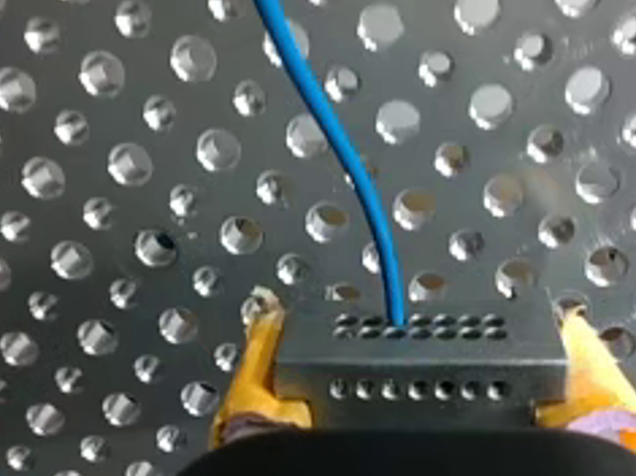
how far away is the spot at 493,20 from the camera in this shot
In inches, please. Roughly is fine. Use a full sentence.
The range from the camera to the spot at 493,20 is 6 inches.
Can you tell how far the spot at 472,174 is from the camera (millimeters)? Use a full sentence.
From the viewpoint of this photo, the spot at 472,174 is 174 millimeters away.
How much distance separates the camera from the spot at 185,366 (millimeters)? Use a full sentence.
The spot at 185,366 has a depth from the camera of 201 millimeters.
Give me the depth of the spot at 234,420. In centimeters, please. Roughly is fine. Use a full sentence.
Measured from the camera, the spot at 234,420 is 12 centimeters away.
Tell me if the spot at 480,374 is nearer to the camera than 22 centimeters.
Yes
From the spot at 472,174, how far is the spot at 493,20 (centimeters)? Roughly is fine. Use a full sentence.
The segment joining the spot at 472,174 and the spot at 493,20 has a length of 3 centimeters.
